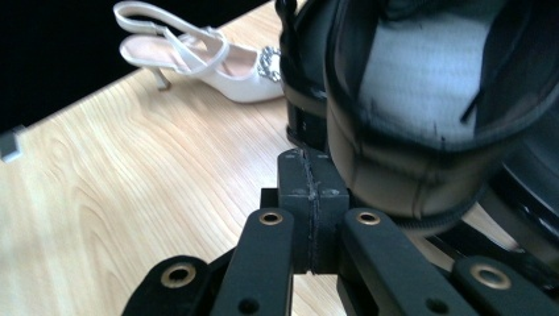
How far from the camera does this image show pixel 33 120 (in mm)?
418

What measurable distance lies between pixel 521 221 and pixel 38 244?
39.0 centimetres

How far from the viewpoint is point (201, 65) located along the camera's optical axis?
320 millimetres

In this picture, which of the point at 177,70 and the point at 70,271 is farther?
the point at 177,70

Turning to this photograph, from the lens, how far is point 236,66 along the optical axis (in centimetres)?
37.5

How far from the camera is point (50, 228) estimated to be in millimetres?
291

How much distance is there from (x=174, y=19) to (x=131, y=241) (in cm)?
25.1

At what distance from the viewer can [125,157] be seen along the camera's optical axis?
13.12 inches

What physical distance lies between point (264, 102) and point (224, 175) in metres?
0.11

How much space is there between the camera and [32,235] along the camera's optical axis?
0.29 metres

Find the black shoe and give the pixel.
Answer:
(422,105)

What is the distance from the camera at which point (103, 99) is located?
398mm

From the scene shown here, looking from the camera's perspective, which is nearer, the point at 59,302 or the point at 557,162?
the point at 557,162

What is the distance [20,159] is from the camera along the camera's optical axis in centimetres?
35.1

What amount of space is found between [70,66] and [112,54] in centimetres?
6.2

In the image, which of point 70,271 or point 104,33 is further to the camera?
point 104,33

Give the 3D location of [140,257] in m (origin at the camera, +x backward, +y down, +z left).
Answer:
(-0.263, 0.091, 0.127)

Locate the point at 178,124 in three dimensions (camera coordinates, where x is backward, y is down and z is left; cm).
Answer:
(-35.4, -4.2, 12.3)
